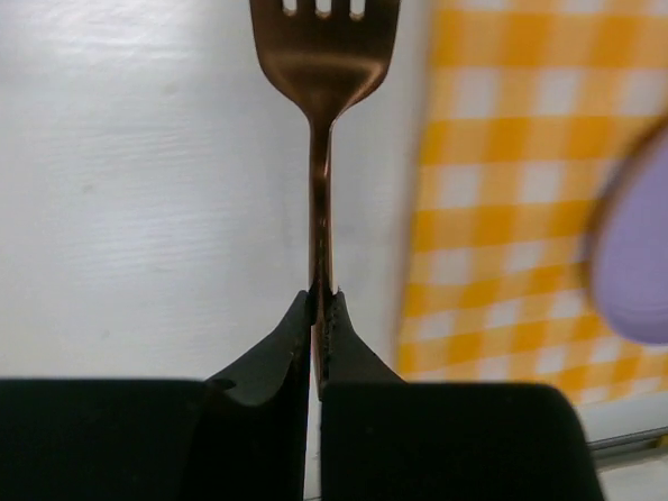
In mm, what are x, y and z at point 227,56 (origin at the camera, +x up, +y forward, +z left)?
(88, 199, 48)

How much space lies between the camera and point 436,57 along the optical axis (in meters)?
0.211

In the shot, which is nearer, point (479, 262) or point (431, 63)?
point (431, 63)

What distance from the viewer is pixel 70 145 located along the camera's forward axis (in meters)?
0.205

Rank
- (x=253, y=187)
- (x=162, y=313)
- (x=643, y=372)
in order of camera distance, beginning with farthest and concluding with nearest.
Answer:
(x=643, y=372) → (x=162, y=313) → (x=253, y=187)

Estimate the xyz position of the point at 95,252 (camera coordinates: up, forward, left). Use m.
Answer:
(-0.001, 0.233, 0.126)

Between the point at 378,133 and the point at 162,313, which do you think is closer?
the point at 378,133

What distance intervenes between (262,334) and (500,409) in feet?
0.852

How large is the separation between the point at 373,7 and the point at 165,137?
0.133 meters

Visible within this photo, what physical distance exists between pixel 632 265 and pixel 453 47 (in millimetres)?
209

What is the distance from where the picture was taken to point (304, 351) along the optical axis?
97 mm

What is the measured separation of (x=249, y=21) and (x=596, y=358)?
0.350 metres

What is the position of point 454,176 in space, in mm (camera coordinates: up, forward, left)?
(41, 243, -66)

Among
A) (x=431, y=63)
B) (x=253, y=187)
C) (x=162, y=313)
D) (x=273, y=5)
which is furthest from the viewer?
(x=162, y=313)

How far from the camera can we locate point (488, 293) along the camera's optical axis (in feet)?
0.951

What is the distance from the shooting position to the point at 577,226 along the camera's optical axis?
28.0 centimetres

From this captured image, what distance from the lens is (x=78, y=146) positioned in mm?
206

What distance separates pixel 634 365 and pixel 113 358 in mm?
401

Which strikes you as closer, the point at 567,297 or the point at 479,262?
the point at 479,262

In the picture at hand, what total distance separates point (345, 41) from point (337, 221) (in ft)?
0.465

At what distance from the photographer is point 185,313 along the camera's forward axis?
0.264 metres

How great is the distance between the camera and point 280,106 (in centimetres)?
21.4

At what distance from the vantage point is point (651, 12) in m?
0.223
